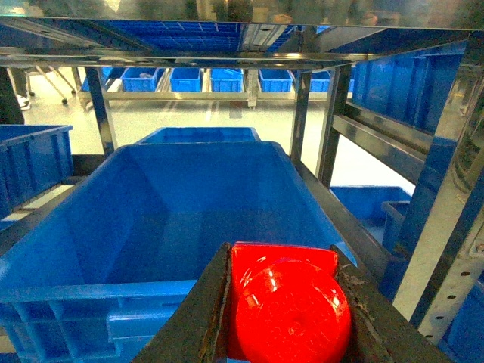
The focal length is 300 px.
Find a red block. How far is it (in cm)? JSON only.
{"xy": [286, 303], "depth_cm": 6.8}
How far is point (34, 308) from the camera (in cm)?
24.2
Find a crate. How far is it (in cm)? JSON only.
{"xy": [190, 219], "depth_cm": 67.0}
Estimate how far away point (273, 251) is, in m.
0.085
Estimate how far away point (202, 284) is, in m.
0.076
